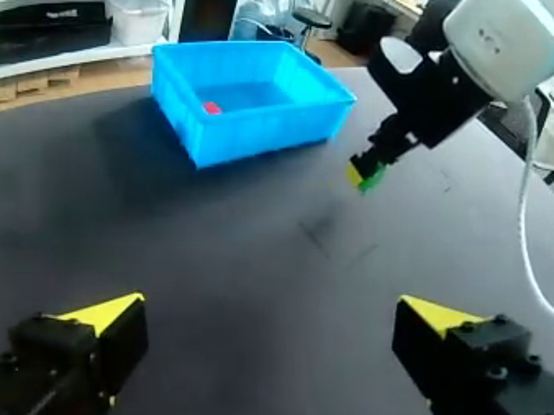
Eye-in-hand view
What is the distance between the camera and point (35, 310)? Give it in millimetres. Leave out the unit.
213
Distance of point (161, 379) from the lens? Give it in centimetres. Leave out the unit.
21.8
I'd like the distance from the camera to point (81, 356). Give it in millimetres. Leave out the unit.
65
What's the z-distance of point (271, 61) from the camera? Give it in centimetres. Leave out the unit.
50.9
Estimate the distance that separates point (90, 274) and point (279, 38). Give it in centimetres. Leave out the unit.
209.8
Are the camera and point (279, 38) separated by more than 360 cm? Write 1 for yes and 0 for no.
0
